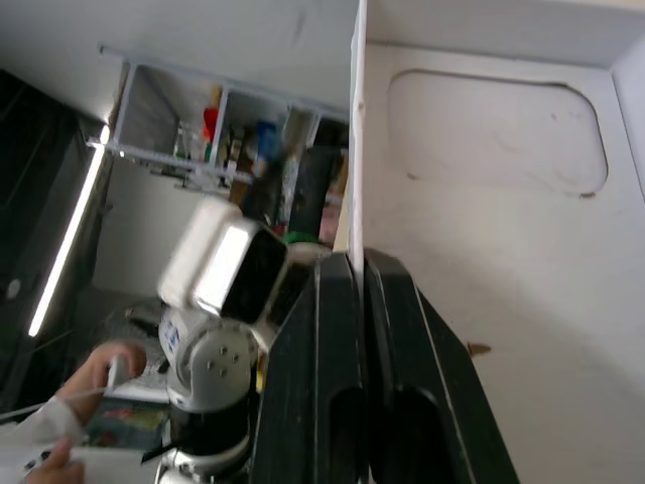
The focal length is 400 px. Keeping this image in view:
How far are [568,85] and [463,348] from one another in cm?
14.1

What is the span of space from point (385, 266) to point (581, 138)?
118 mm

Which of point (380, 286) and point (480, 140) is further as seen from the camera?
point (480, 140)

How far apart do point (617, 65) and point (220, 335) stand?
24.1 centimetres

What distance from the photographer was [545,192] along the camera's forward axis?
0.138 m

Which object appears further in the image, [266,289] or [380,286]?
[266,289]

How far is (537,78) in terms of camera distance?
15.4 cm

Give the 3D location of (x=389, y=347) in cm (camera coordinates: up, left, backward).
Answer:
(-1.7, -1.1, -6.3)

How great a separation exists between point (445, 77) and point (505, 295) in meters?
0.086

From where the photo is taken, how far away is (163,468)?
0.950 feet

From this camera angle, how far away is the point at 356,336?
0.210 ft

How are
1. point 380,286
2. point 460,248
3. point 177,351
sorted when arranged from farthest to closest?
point 177,351
point 460,248
point 380,286

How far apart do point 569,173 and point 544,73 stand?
0.044 meters

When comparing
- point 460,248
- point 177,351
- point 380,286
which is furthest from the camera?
point 177,351

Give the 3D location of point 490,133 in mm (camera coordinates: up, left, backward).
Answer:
(39, -63, -145)

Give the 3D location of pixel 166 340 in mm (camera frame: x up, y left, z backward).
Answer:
(-63, 96, -251)

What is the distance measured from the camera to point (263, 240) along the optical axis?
0.480 feet

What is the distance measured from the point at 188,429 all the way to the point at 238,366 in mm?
54

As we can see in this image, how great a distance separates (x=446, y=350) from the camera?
0.209 feet

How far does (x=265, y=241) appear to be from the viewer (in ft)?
0.485

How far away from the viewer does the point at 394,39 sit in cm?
15.1

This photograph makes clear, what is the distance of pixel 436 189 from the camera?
13.5 cm

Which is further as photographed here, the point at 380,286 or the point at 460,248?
the point at 460,248
